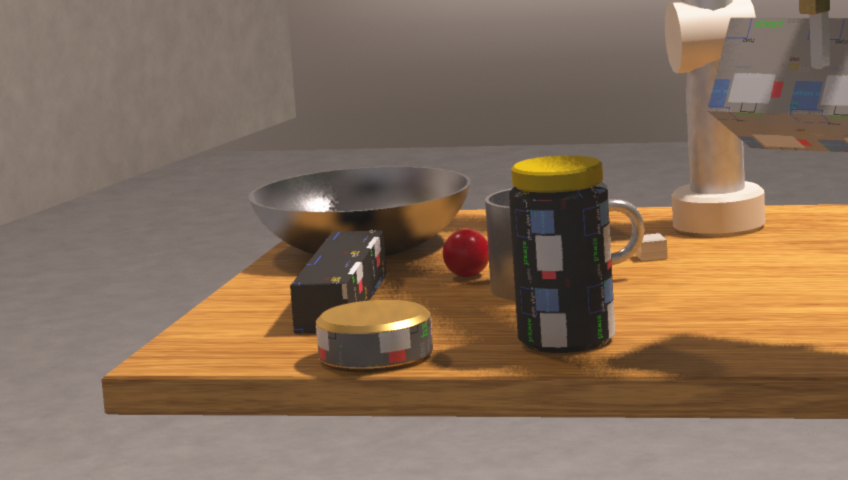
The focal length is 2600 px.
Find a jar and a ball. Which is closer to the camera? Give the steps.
Jar: at (561, 254), depth ~ 188.5 cm
Ball: at (466, 253), depth ~ 214.2 cm
Compare the depths: 188.5 < 214.2
Answer: jar
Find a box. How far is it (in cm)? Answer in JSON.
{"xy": [338, 276], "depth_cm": 202.5}
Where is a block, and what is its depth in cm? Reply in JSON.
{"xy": [653, 248], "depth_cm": 217.3}
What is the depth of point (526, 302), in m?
1.91
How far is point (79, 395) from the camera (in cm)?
467.5
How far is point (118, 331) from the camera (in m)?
5.12
